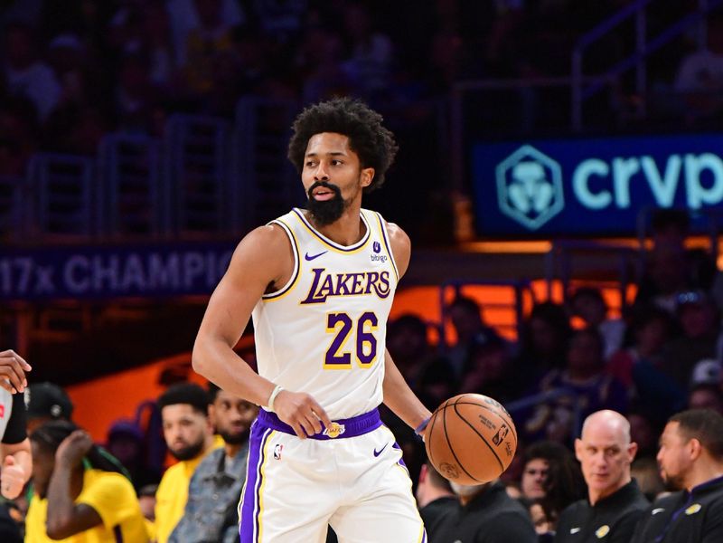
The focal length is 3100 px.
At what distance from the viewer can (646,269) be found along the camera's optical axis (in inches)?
852

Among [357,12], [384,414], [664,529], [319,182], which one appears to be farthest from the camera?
[357,12]

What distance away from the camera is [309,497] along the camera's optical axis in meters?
9.98

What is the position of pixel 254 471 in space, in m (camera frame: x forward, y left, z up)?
(10.13, 0.35, -0.65)

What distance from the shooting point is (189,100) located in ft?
90.6

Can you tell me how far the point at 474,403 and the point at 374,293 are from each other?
51cm

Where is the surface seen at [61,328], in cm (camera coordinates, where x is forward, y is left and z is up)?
(2925, 283, -53)

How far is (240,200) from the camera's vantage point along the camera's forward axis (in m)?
24.7

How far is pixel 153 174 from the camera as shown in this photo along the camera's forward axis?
2470 centimetres

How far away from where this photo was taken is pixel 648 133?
73.9 feet

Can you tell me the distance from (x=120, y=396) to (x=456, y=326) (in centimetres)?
692

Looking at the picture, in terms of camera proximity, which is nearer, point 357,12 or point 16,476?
point 16,476

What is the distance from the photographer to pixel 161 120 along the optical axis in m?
27.5

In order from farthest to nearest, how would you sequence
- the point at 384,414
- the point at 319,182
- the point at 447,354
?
the point at 447,354 → the point at 384,414 → the point at 319,182

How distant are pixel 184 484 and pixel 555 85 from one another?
10.6 meters

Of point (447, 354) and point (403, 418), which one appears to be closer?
point (403, 418)

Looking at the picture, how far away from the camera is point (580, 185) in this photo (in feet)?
75.7

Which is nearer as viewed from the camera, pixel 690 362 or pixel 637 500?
pixel 637 500

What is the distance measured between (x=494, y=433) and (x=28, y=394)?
5453mm

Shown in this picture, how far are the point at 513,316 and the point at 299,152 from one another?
53.0 feet

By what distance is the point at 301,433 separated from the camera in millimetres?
9336

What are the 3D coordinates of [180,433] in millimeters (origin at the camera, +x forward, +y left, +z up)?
(14718, 859, -769)

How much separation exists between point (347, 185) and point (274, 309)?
1.74 ft
